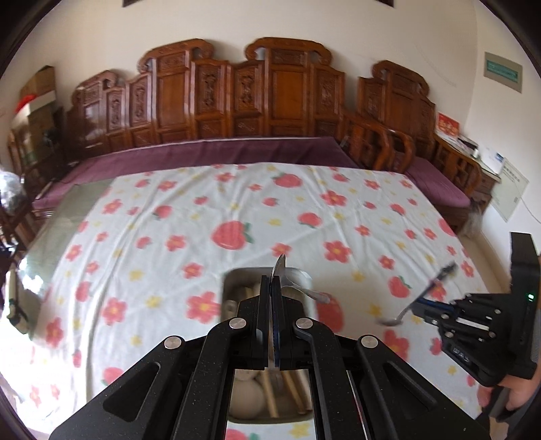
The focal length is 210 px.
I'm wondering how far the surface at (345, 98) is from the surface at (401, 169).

676 millimeters

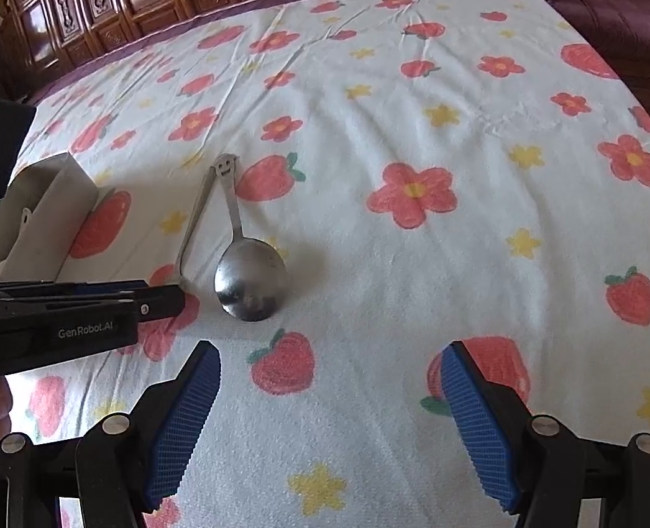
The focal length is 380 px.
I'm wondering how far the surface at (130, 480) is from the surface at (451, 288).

170 millimeters

